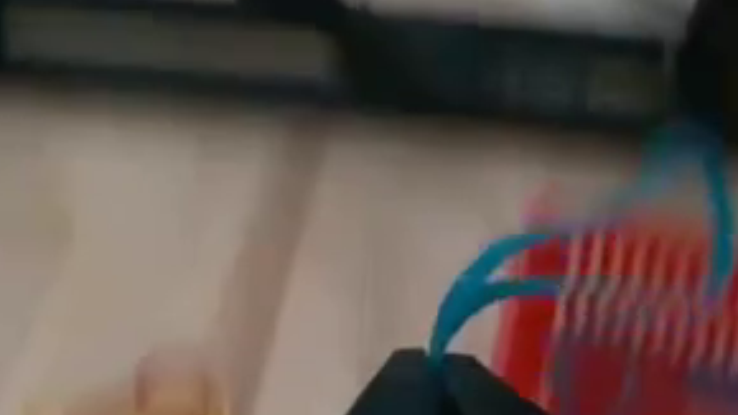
[request] need distance the spot at pixel (31,54) to the spot at pixel (243,159)
Report lengths in cm. No need to be exact. Number only.
[reply] 11
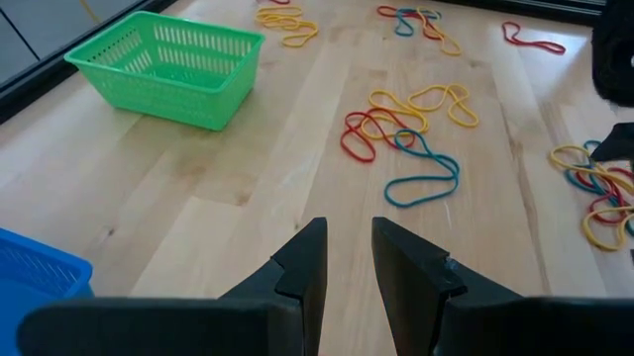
[request] need distance the spot at pixel (541,228) to the spot at pixel (214,189)
Report lengths in cm. No need to be exact. Number only.
[reply] 28
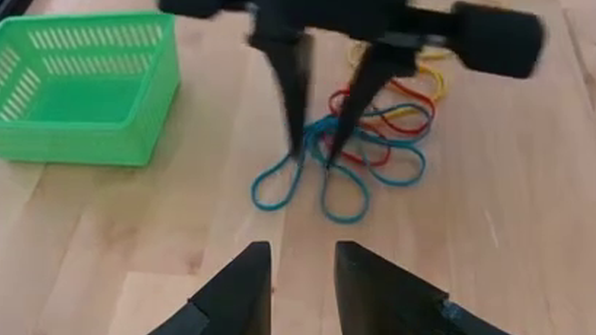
[request] need distance the spot at pixel (548,182) to the spot at pixel (6,303)
Report lengths in cm. No need to be exact. Number only.
[reply] 33
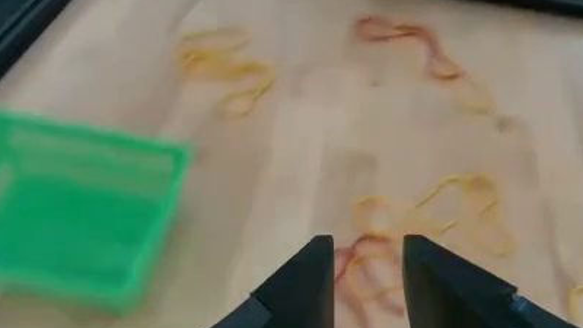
[request] need distance the spot at pixel (439,26) to the spot at pixel (197,182)
Report lengths in cm. No need to be exact. Number only.
[reply] 34
